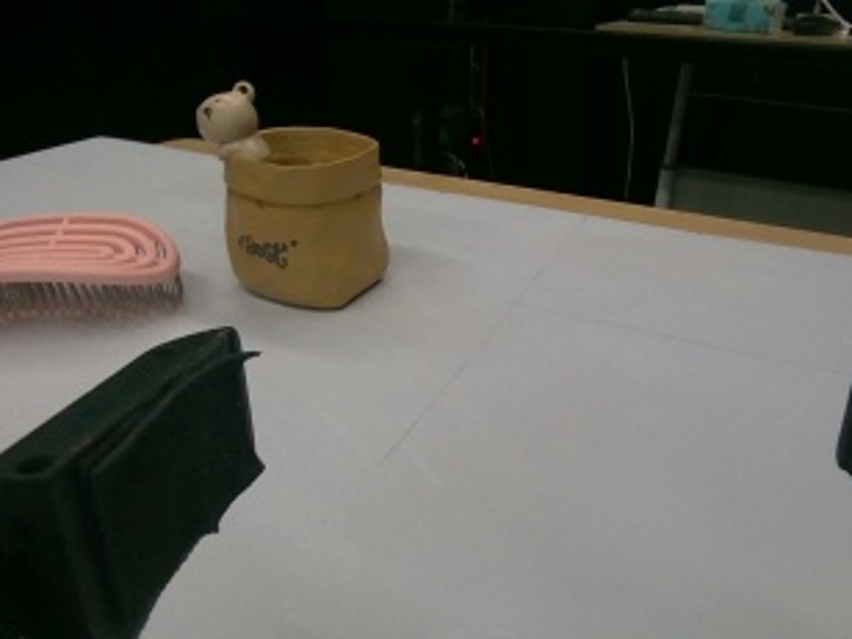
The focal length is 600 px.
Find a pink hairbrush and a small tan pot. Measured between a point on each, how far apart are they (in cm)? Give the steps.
Pink hairbrush: at (45, 261), depth ≈ 28.6 cm
Small tan pot: at (308, 214), depth ≈ 28.4 cm
Gap in the image plane ≈ 12.9 cm
Depth gap = 28.6 − 28.4 = 0.2 cm
Total distance = √(gap in the image plane² + depth gap²) = √(12.9² + 0.2²) = 12.9 cm
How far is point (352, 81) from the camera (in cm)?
146.9
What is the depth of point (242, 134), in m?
0.28
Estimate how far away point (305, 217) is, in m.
0.28
